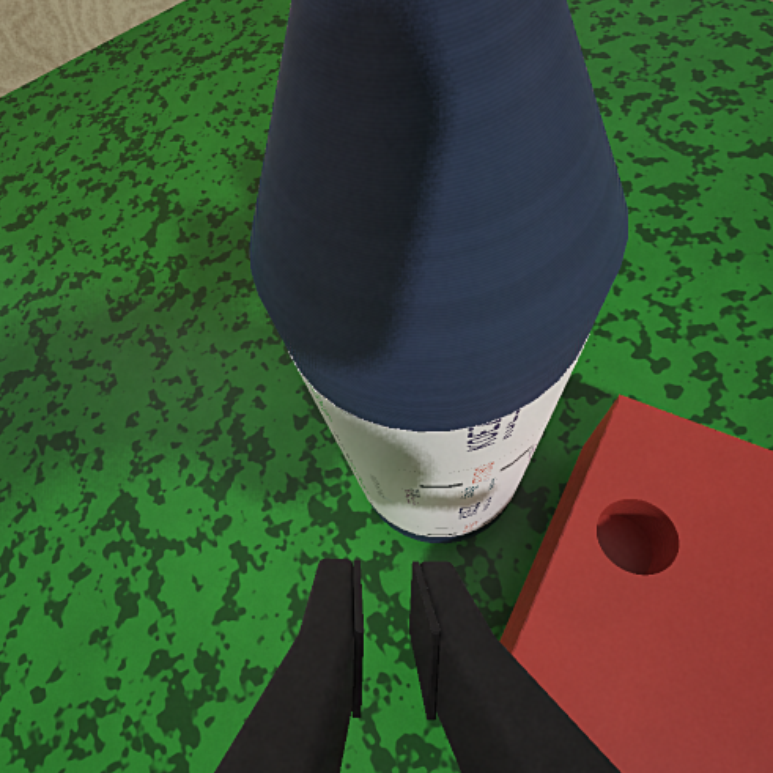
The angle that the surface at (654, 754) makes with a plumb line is 90 degrees.
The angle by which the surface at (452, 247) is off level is 64 degrees.
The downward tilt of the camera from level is 63 degrees.
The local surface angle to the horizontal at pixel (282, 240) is 64 degrees.
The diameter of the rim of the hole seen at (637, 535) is 23 millimetres.
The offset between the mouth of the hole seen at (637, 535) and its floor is 22 millimetres.
